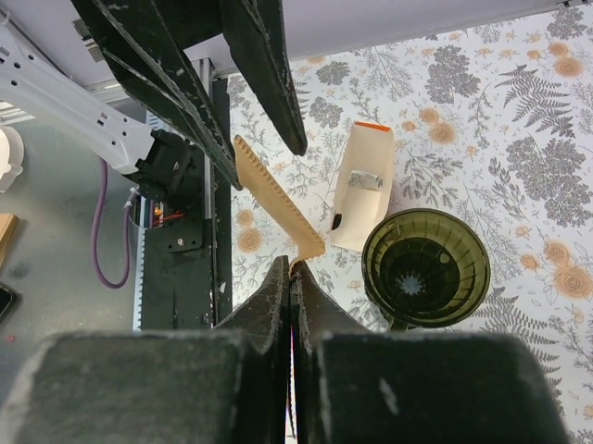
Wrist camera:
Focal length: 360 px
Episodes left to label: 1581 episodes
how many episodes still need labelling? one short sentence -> There are 1581 episodes left to label.
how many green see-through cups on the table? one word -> One
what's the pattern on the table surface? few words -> ferns, leaves and flowers
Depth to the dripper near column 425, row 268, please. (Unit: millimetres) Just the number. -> 372
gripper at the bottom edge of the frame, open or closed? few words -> closed, fingertips together
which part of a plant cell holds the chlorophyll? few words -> the chloroplasts
